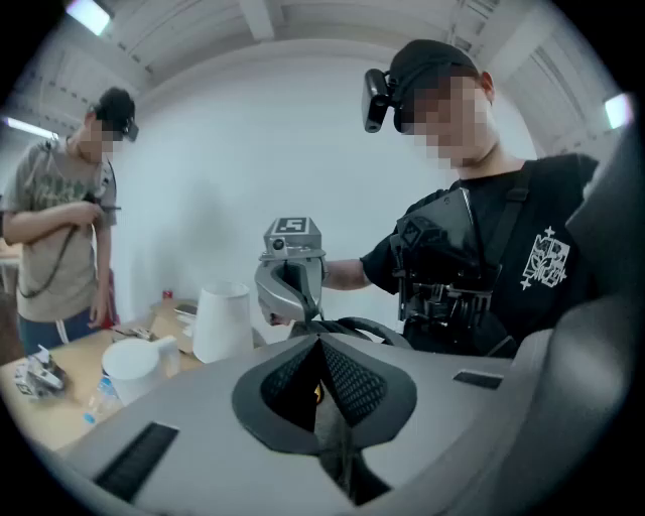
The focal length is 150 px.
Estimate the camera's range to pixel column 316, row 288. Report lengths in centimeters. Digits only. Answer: 16.2
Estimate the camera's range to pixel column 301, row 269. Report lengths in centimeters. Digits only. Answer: 19.5
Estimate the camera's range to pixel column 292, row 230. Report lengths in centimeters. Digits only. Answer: 22.9
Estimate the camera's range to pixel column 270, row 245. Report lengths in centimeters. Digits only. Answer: 21.5
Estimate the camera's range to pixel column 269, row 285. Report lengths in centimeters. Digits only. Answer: 16.3
